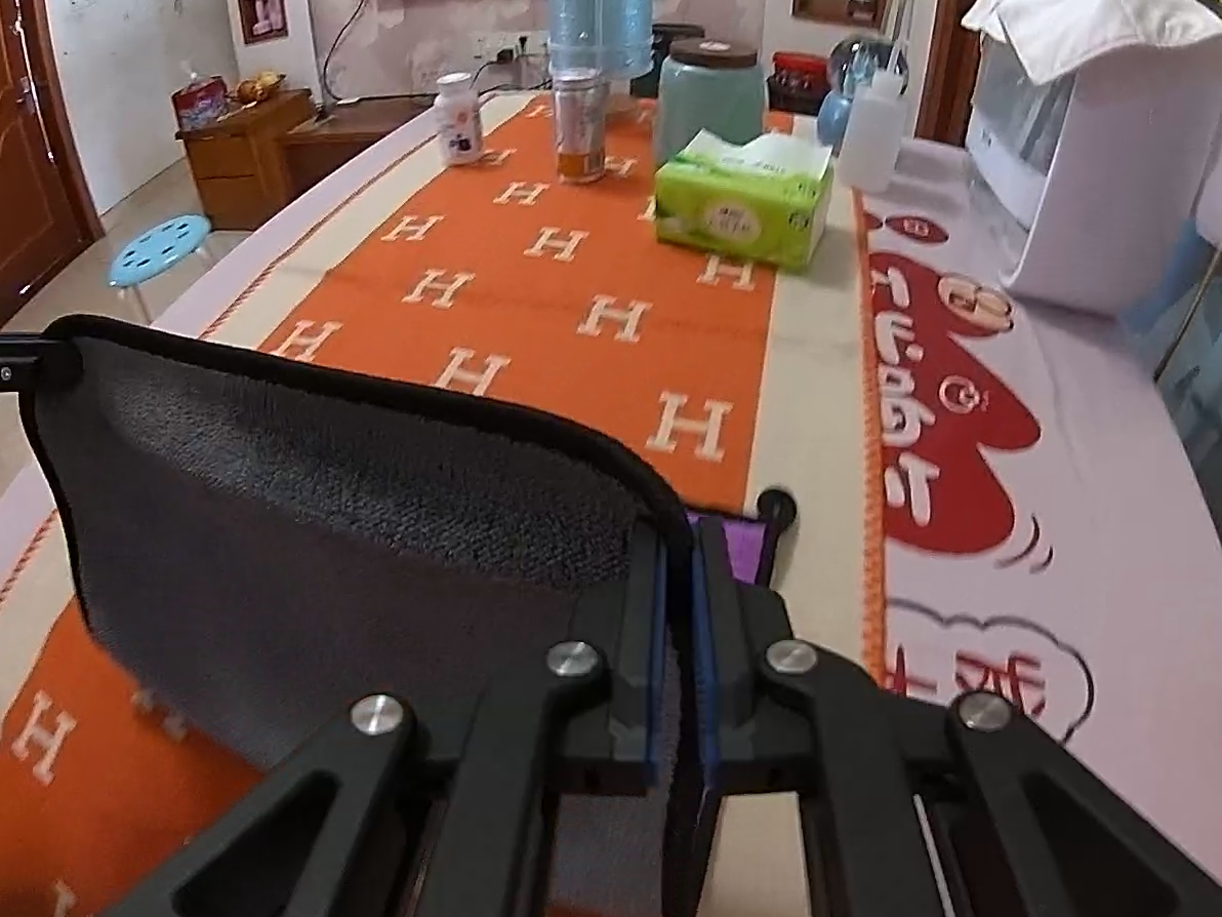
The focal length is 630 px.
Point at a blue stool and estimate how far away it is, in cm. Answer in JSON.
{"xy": [151, 253], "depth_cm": 109.3}
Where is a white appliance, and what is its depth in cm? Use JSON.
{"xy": [1113, 124], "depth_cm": 35.6}
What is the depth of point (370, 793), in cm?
4.9
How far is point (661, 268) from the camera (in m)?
0.499
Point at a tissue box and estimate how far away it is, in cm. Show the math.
Position in the image: (749, 202)
Edges: (657, 174), (826, 210)
Size in pixels = √((826 - 657)² + (210 - 174)²) = 173 px
Physical size ≈ 13.9 cm
Depth = focal length × physical size / size in pixels = 630 × 13.9 / 173 = 50.6 cm
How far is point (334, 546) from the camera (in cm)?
14.7
